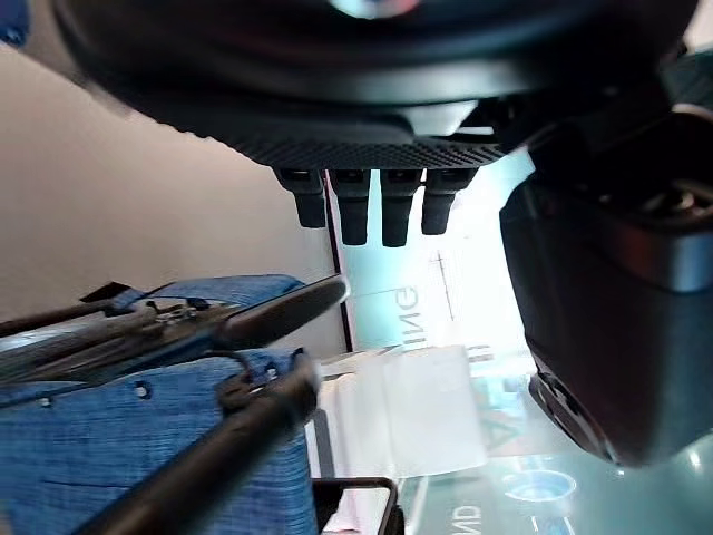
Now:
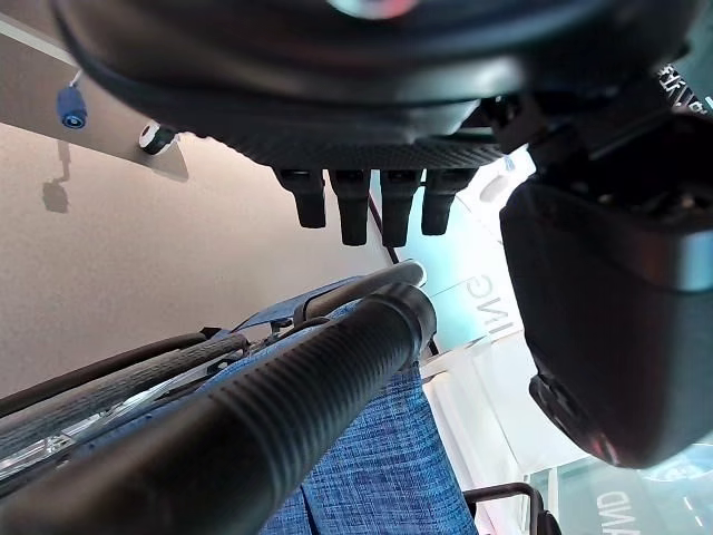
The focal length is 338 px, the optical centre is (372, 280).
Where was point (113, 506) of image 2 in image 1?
out of view
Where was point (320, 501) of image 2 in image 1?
hidden
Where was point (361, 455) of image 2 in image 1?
hidden
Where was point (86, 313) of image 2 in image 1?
out of view
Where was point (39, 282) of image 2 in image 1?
out of view
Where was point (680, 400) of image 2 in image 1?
on the gripper
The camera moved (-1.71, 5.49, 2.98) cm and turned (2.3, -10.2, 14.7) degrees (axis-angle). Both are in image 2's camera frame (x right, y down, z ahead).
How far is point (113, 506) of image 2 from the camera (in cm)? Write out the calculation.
Same point in image 1: out of view, so can't triangulate
Estimated depth ≈ 4.6 cm
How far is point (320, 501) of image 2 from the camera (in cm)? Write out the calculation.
Same point in image 1: hidden, so can't triangulate
Estimated depth ≈ 18.4 cm
